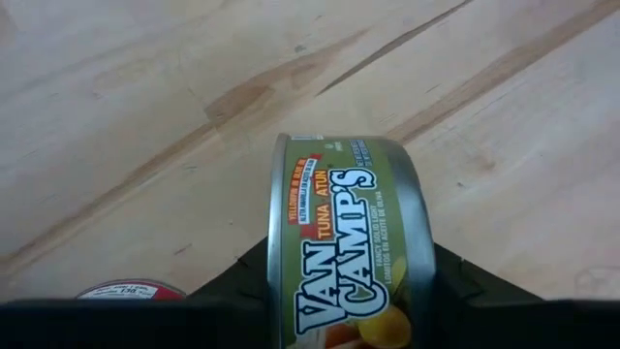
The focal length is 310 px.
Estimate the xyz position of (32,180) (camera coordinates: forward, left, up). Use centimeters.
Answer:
(14.1, 12.7, -0.1)

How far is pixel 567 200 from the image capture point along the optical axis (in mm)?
174

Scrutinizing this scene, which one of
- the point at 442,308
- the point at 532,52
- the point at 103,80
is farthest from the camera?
the point at 532,52

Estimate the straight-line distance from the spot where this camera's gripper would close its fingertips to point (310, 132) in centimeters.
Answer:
6.1

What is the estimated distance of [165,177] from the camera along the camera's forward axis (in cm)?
14.8

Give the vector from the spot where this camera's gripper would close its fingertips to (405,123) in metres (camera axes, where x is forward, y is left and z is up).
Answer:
(0.049, -0.037, 0.046)

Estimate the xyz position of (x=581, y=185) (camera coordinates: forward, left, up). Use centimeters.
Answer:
(17.5, -15.1, -0.4)

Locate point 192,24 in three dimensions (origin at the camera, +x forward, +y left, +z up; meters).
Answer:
(0.141, 0.055, 0.069)

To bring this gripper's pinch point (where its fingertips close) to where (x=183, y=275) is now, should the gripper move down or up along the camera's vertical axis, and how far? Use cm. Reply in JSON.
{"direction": "down", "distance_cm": 2.9}

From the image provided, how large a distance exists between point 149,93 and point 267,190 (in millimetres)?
70

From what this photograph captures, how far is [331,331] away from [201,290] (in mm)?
28

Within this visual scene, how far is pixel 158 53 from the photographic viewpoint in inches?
5.55

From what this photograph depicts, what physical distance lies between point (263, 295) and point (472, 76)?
0.506ft

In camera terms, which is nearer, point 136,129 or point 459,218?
point 136,129

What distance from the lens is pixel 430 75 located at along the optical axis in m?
0.16

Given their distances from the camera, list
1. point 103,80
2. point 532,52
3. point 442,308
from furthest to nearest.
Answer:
1. point 532,52
2. point 103,80
3. point 442,308

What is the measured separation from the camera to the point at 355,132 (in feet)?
0.51

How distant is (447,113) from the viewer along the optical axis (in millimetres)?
160

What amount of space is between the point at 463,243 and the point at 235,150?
0.13 metres

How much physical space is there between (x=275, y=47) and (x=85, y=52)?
84 mm

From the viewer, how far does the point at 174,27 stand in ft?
0.46

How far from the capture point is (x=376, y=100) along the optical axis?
155 mm

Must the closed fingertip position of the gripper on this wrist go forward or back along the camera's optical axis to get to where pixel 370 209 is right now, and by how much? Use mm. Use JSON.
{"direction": "back", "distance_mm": 38}

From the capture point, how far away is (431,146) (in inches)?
6.36

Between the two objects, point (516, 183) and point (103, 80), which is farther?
point (516, 183)

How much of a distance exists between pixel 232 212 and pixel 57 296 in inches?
3.61
